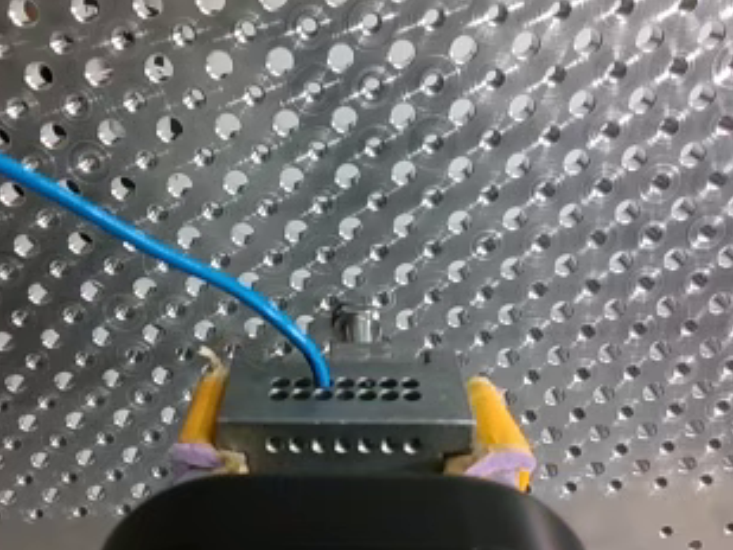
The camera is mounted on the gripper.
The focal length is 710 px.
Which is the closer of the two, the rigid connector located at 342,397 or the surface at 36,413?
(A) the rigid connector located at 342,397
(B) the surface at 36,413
A
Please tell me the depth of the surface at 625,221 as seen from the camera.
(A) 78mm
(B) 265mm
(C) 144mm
B
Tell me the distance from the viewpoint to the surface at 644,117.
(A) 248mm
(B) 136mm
A
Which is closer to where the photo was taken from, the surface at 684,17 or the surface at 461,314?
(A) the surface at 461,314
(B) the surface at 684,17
B
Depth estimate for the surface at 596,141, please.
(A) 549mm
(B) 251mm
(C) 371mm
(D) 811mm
B
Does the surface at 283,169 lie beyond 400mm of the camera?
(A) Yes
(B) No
B
